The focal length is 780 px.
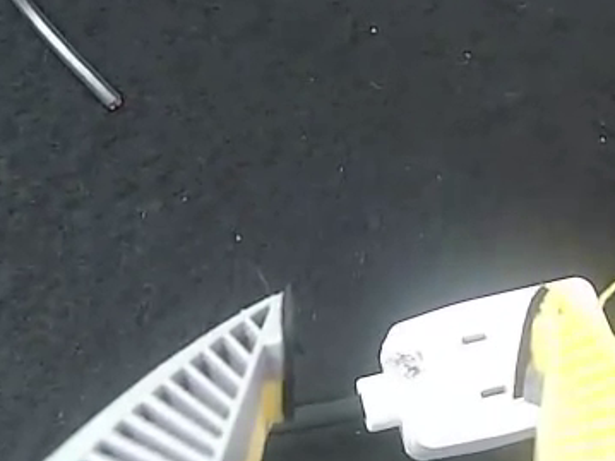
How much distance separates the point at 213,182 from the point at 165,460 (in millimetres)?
127

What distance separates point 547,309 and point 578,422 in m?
0.025

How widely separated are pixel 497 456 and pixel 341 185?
78 mm

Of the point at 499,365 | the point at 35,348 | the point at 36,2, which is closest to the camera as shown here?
the point at 499,365

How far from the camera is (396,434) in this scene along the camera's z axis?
6.97 inches

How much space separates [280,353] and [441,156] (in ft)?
0.391

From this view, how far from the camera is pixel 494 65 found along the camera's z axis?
0.228m

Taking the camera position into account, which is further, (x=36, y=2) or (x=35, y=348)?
(x=36, y=2)

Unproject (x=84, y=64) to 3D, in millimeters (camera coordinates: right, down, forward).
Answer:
(-62, -47, 222)

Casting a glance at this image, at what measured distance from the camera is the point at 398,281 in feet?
0.639

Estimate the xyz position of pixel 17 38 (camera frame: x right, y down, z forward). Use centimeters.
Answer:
(-8.3, -5.5, 23.0)

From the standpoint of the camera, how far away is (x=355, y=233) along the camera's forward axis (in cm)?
20.1

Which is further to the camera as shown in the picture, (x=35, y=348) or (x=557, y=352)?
(x=35, y=348)

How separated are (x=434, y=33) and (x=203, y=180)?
85 mm

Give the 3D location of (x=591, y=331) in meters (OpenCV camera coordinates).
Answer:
(0.037, 0.013, 0.101)

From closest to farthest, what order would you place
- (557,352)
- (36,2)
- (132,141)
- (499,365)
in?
(557,352) → (499,365) → (132,141) → (36,2)

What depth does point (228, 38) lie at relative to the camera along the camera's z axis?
0.232 m

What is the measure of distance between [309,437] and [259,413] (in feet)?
0.255

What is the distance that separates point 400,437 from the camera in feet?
0.580

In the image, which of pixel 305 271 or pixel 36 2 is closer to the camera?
pixel 305 271

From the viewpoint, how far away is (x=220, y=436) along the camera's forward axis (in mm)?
90

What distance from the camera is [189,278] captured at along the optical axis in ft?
0.638

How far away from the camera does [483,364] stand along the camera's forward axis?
0.164 meters
